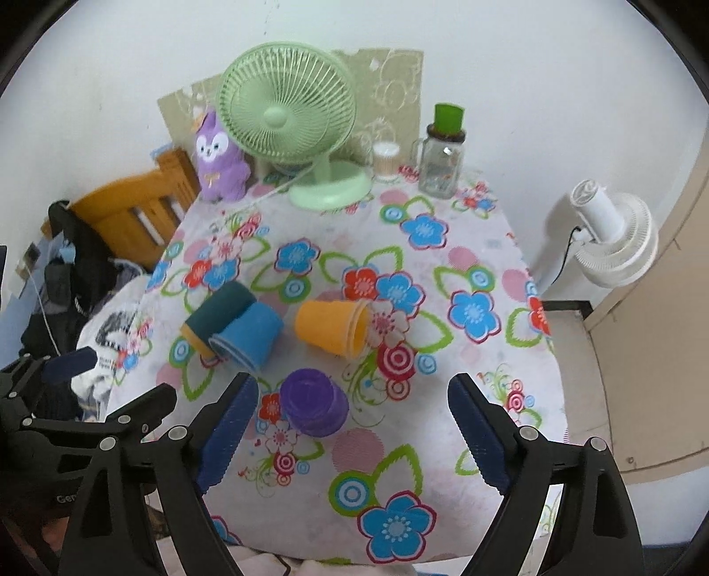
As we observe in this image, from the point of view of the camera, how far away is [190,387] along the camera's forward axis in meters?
0.327

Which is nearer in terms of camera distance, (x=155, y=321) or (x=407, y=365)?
(x=407, y=365)

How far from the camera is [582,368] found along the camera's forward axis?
0.965m

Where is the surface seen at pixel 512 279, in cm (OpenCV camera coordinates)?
(26.0, -3.8, 38.7)

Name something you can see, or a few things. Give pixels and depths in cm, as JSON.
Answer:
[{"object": "purple cup", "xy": [313, 408], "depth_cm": 23.5}]

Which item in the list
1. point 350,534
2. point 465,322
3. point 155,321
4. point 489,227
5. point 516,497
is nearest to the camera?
point 516,497

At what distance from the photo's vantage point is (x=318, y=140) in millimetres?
348

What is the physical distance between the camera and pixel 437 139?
40.0 centimetres

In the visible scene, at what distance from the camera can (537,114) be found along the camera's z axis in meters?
0.408

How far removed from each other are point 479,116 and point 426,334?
50.3 cm

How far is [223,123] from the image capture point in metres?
0.333

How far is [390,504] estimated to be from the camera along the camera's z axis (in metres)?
0.239

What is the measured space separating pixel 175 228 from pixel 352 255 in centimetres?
63.4

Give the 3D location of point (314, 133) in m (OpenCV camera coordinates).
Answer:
(-0.054, -0.244, 0.335)

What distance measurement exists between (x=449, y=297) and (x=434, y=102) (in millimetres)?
424

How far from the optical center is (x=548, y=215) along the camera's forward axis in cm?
65.1

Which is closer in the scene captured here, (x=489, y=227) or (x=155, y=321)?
(x=155, y=321)

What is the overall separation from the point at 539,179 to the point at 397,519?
0.808m
